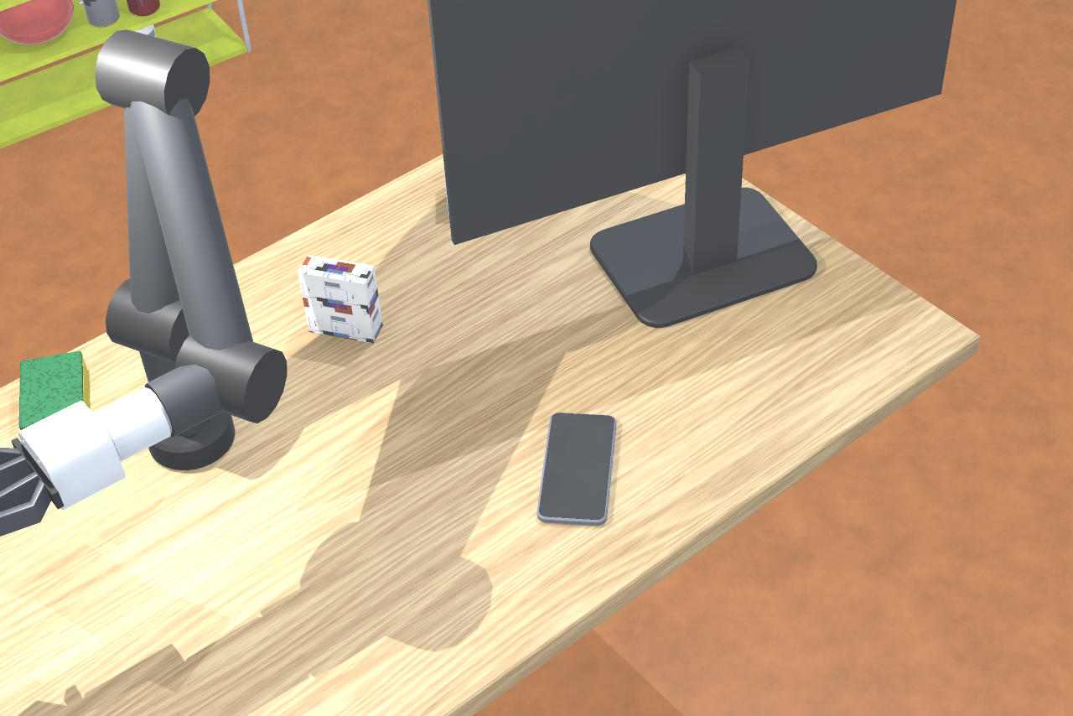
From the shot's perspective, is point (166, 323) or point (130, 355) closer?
point (166, 323)

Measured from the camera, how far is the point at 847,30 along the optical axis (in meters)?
1.72

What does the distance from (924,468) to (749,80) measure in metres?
1.18

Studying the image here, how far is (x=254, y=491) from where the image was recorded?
1.65 m

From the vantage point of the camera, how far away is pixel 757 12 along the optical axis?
5.426 ft

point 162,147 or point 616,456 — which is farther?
point 616,456

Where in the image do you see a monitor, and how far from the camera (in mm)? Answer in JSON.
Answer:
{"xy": [663, 114], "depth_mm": 1694}

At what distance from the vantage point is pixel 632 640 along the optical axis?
8.184 feet

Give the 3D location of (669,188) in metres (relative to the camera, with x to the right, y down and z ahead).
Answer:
(0.158, -0.202, 1.957)

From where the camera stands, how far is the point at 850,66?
1757 millimetres

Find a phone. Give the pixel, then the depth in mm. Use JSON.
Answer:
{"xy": [577, 469], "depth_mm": 1642}

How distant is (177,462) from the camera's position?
1.66 metres

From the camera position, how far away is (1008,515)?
2.64 metres

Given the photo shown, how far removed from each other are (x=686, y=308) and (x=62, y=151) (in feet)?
6.59

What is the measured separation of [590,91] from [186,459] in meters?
0.55

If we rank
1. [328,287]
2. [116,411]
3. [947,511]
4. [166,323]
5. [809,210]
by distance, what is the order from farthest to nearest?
[809,210]
[947,511]
[328,287]
[166,323]
[116,411]

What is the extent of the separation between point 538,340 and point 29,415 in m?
0.54

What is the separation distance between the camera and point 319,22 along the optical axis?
370.0cm

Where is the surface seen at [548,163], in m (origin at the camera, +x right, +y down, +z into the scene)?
(0.012, -0.198, 1.674)
